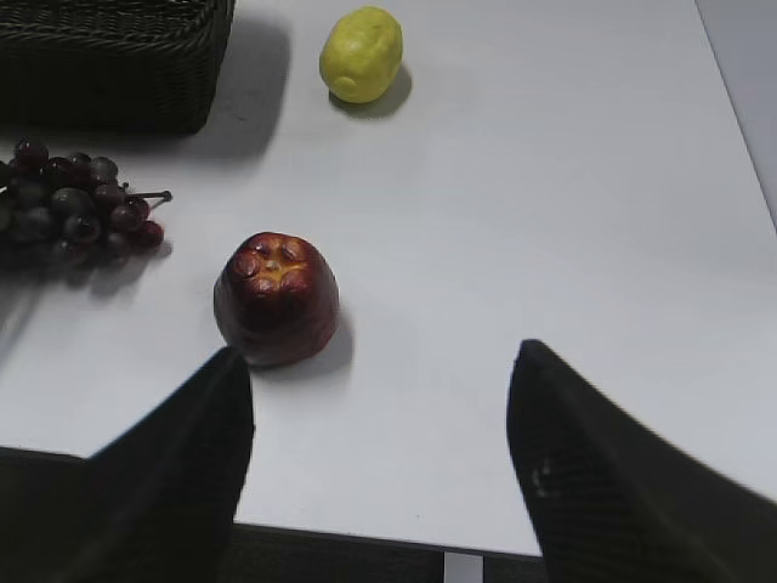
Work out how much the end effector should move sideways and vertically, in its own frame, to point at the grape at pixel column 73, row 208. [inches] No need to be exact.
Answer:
Left 8in, then down 2in
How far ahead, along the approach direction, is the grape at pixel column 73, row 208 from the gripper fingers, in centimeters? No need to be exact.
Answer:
27cm
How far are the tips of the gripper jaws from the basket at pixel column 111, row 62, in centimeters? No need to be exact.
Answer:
40cm
